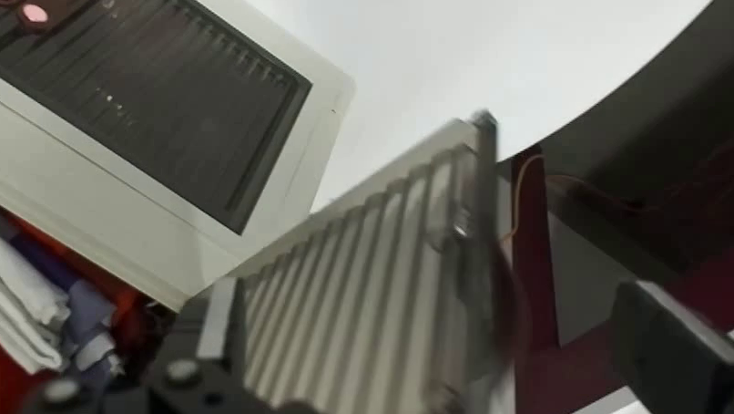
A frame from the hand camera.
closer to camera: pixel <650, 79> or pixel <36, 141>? pixel <36, 141>
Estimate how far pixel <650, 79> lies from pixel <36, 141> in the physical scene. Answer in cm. roughly 119.5 cm
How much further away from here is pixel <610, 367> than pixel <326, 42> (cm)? roughly 31.1 cm
